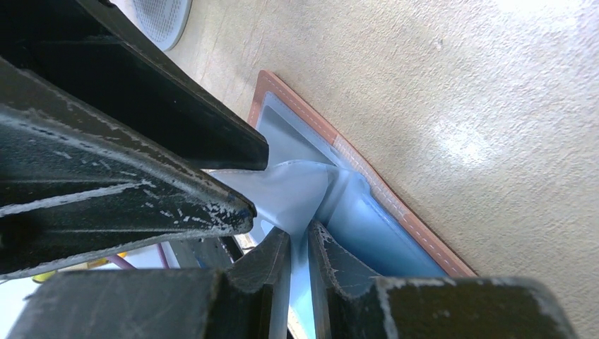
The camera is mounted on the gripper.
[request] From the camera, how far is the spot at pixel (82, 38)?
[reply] The camera is 9.8 centimeters from the spot at pixel (82, 38).
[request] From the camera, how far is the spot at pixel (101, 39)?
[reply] The camera is 9.8 centimeters from the spot at pixel (101, 39).
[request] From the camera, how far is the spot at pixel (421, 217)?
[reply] The camera is 10.6 centimeters from the spot at pixel (421, 217).
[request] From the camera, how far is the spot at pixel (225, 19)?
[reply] The camera is 18.3 centimeters from the spot at pixel (225, 19).
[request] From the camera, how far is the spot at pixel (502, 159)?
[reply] The camera is 8.3 centimeters from the spot at pixel (502, 159).
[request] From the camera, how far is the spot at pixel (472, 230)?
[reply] The camera is 9.3 centimeters from the spot at pixel (472, 230).
